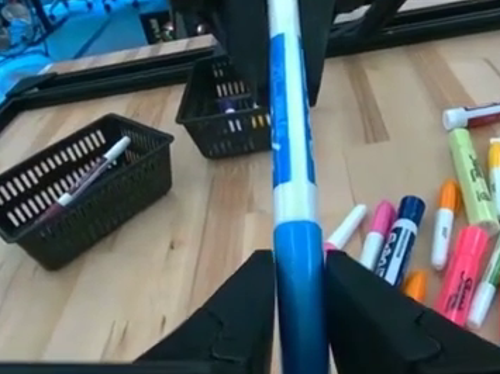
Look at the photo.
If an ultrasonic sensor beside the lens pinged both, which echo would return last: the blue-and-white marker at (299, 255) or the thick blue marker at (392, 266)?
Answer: the thick blue marker
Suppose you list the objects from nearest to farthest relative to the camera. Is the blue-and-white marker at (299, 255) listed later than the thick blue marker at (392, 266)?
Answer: no
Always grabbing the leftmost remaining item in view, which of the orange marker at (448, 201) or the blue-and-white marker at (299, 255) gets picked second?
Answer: the orange marker
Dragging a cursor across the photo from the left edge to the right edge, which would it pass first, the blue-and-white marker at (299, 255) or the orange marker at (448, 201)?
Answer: the blue-and-white marker
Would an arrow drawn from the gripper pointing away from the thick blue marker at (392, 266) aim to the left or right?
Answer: left
